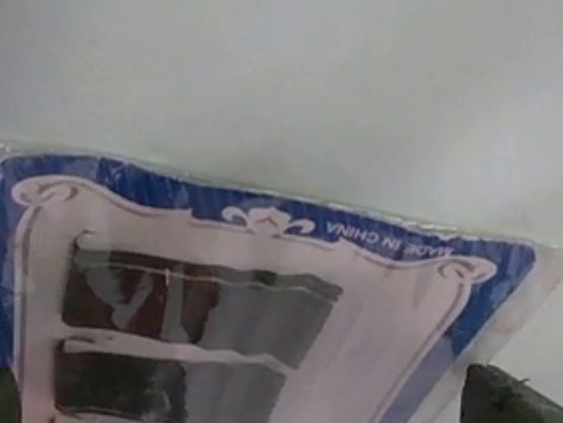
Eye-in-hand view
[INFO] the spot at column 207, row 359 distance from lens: 15.1 cm
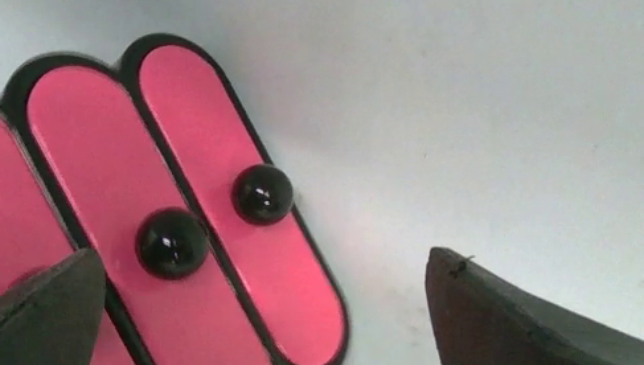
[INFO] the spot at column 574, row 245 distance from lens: 23.5 cm
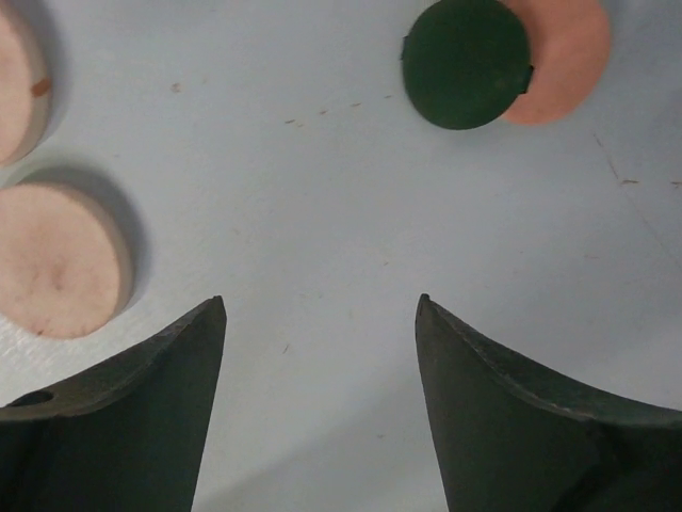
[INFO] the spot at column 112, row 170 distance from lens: 23.0 cm
